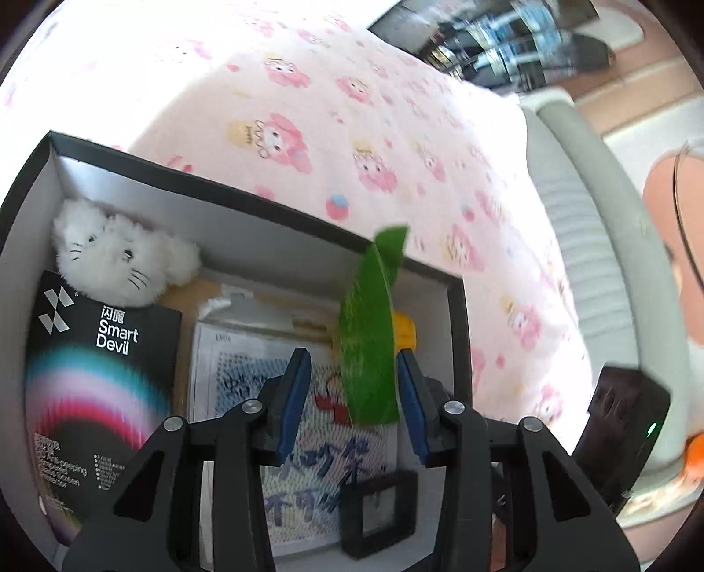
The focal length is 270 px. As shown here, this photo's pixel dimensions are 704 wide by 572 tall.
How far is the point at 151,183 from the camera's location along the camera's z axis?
0.357 ft

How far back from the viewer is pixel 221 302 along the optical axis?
6.80 inches

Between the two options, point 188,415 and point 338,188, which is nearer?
point 188,415

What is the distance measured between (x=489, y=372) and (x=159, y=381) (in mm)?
395

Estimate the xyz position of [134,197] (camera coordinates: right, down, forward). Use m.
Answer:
(-0.125, -0.053, 0.114)

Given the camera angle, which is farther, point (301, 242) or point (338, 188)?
point (338, 188)

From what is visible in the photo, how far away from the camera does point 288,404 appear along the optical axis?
8.3cm

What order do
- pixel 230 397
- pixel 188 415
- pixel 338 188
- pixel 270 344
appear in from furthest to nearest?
pixel 338 188 → pixel 270 344 → pixel 230 397 → pixel 188 415

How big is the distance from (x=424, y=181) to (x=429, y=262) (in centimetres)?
17.3

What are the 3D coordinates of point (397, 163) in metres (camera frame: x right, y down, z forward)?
(0.080, -0.210, 0.421)

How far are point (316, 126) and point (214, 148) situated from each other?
6.38 inches

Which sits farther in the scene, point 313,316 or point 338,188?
point 338,188

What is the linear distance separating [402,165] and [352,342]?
0.37 m

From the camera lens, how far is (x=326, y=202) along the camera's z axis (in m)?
0.30

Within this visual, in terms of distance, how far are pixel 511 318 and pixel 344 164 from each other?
35.7 centimetres

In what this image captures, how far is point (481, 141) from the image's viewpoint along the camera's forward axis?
0.68m

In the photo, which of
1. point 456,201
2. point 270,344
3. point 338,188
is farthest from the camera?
point 456,201

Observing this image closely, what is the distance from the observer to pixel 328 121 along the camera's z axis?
1.140ft

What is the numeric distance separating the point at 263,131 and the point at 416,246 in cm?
25.6

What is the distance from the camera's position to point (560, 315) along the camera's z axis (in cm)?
41.0

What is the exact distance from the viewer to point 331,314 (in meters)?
0.23

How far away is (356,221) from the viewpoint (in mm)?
319

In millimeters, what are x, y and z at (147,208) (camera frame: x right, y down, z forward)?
(-122, -48, 124)
